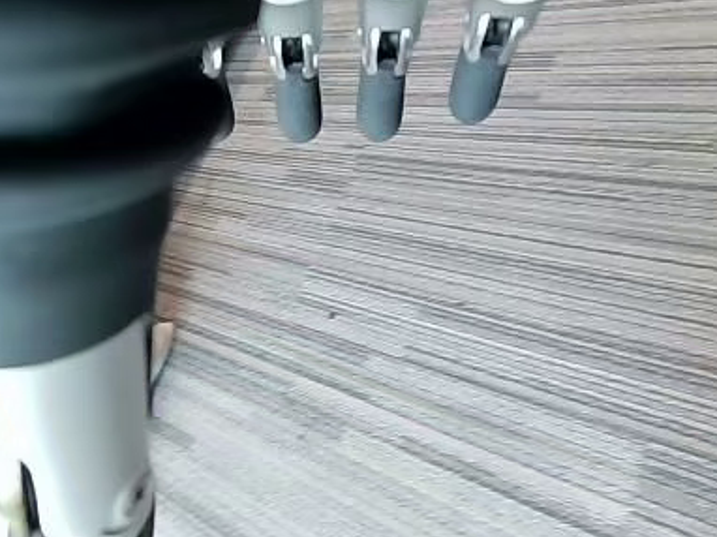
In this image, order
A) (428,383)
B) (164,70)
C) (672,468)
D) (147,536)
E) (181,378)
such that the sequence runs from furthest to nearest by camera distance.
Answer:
1. (181,378)
2. (428,383)
3. (672,468)
4. (147,536)
5. (164,70)

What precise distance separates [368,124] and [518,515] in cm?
52.5

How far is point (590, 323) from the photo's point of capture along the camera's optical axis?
657mm

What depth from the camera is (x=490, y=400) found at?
2.183 ft

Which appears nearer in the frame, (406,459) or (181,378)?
(406,459)

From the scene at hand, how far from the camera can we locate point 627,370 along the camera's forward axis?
0.63 meters

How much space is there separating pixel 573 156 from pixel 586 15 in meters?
0.21

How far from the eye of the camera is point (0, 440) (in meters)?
0.06

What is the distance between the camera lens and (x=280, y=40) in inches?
5.09

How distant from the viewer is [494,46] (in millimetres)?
158

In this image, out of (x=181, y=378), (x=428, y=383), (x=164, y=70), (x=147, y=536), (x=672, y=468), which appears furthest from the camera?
(x=181, y=378)

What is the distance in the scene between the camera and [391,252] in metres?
0.79

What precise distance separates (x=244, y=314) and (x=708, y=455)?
21.53 inches

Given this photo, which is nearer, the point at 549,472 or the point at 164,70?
the point at 164,70

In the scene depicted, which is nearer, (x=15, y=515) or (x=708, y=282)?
(x=15, y=515)

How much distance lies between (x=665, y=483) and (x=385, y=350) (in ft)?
0.98

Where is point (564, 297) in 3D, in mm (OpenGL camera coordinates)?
(217, -30, -679)

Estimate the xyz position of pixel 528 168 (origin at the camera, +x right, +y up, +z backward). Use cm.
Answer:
(20.4, 12.4, -76.0)

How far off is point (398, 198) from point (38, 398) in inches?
30.52

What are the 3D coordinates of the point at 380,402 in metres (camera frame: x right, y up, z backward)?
(0.024, -0.158, -0.716)

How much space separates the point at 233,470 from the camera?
754 mm

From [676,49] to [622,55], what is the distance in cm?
5.5

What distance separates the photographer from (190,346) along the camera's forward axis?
0.86 m
